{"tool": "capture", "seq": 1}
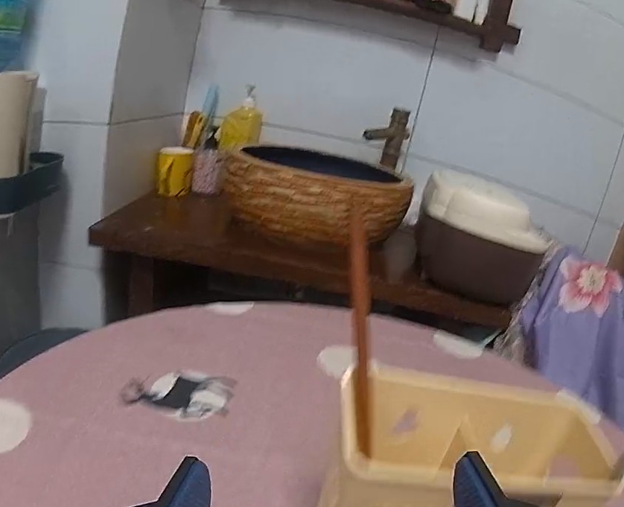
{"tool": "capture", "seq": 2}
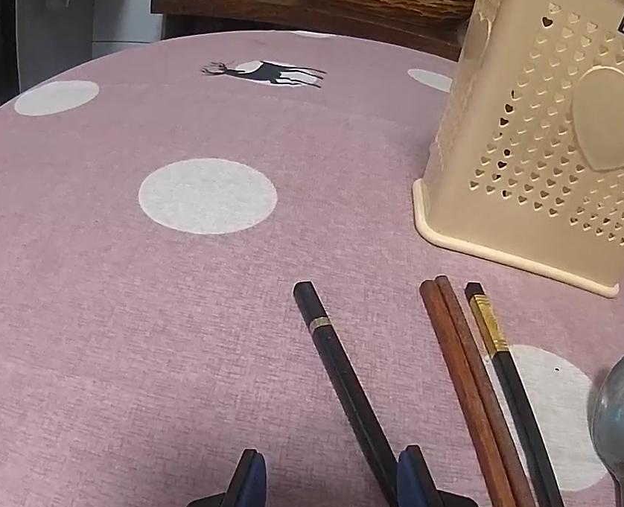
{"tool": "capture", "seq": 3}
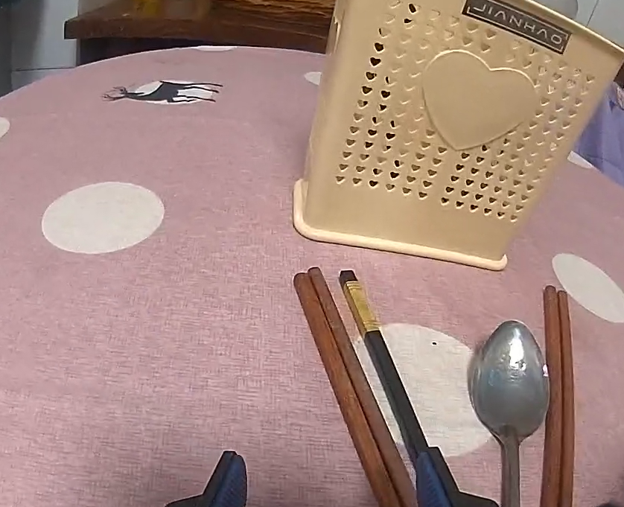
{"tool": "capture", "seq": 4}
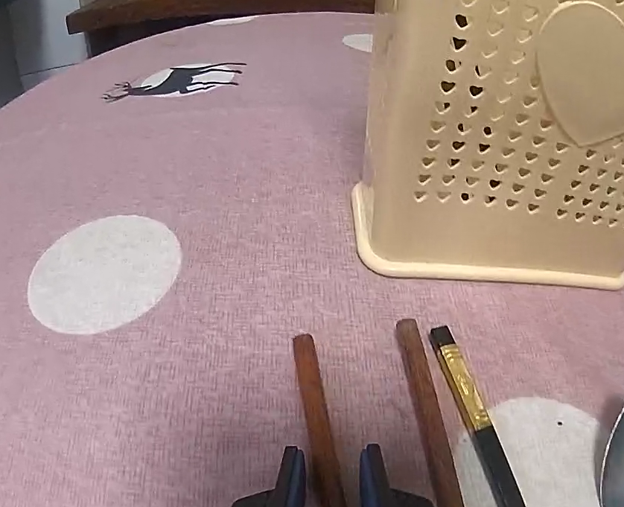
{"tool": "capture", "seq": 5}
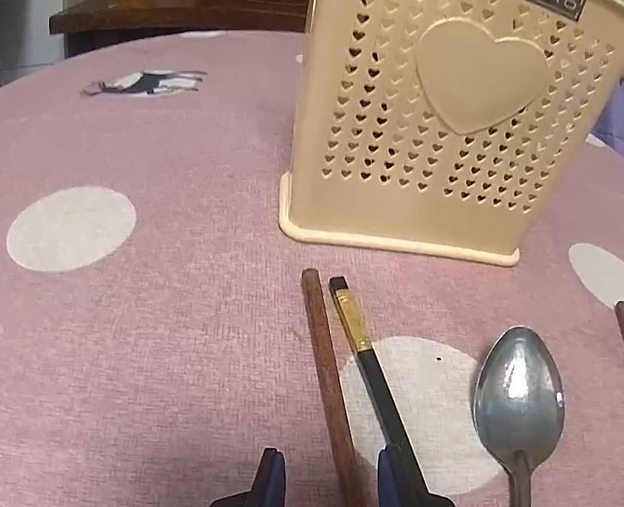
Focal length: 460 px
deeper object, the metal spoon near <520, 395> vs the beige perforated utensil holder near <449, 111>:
The beige perforated utensil holder.
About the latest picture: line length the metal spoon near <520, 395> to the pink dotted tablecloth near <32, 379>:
7.2 inches.
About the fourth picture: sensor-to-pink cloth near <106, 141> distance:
10.2 inches.
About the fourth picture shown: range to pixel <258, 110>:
11.2 inches.
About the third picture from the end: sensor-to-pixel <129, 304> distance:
7.4 inches.
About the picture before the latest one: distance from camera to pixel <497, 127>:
5.2 inches.
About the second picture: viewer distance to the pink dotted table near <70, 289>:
6.6 inches.
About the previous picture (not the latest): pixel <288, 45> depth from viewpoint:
15.3 inches.
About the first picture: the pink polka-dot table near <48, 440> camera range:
12.1 inches.
